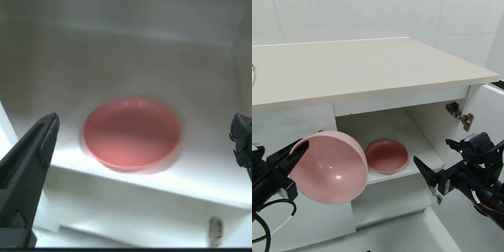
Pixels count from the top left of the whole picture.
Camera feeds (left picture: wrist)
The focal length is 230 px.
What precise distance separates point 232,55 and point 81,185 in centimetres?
54.5

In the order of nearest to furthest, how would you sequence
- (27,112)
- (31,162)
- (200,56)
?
1. (31,162)
2. (27,112)
3. (200,56)

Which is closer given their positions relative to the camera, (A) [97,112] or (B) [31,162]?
(B) [31,162]

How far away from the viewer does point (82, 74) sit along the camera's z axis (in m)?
0.55

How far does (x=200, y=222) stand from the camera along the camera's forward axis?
0.57 meters

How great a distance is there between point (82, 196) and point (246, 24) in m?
0.61

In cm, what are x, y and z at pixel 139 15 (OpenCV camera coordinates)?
(4.0, -32.5, 67.9)

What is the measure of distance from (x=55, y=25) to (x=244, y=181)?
67.6 cm

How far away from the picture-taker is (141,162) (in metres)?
0.36

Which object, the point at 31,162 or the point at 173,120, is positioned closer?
the point at 31,162

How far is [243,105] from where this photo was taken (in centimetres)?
46.7

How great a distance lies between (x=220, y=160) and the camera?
373 mm

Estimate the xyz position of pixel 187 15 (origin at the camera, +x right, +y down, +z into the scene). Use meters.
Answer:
(0.174, -0.312, 0.644)

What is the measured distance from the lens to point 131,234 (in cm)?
56.1

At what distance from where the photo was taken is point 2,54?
615 millimetres

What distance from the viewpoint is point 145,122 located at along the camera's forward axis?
42.3 cm

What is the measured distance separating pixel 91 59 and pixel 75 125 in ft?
0.76
